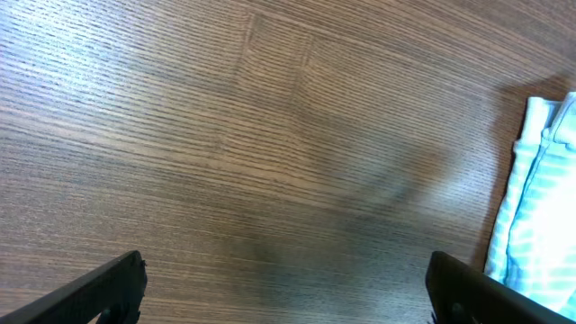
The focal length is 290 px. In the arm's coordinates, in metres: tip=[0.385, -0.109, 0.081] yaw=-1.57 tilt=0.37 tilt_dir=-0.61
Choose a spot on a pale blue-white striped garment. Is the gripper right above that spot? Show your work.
Pale blue-white striped garment: pixel (531, 262)
Spot straight below the gripper: (254, 193)
Error right in the picture ≈ 0.232 m
Error up in the picture ≈ -0.071 m
Picture right, in the arm's axes = (cos(yaw), sin(yaw)) = (cos(-1.57), sin(-1.57)) = (0.001, -1.000)
Picture up, in the arm's axes = (-sin(yaw), cos(yaw)) = (1.000, 0.001)
Move = error right × picture right + error up × picture up = 0.232 × (0.001, -1.000) + (-0.071) × (1.000, 0.001) = (-0.071, -0.232) m
Target = tip + move = (0.385, -0.109) + (-0.071, -0.232) = (0.314, -0.341) m
Length of the move = √((-0.071)² + (-0.232)²) = 0.243 m
Lined up (within 0.02 m)? 0.243 ≥ 0.02, so no
